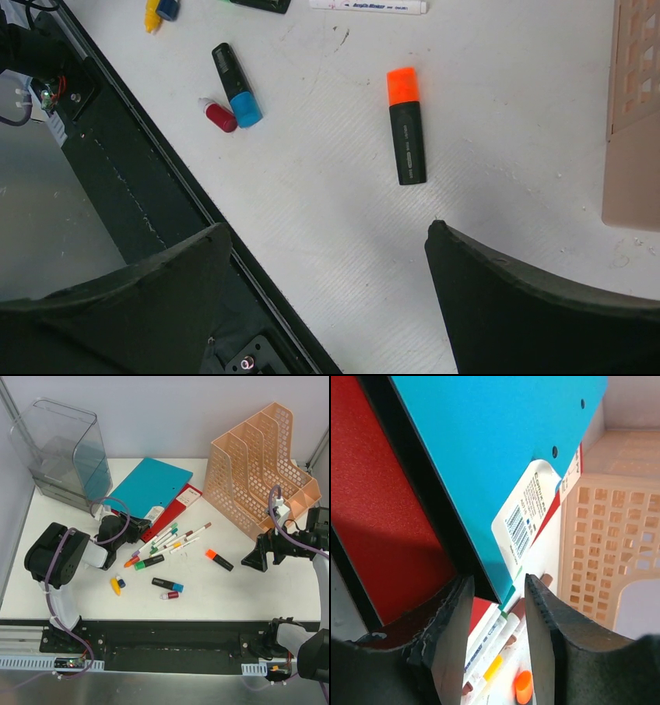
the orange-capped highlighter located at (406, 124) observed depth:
30cm.
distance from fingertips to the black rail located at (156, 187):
36cm.
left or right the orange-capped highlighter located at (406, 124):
Right.
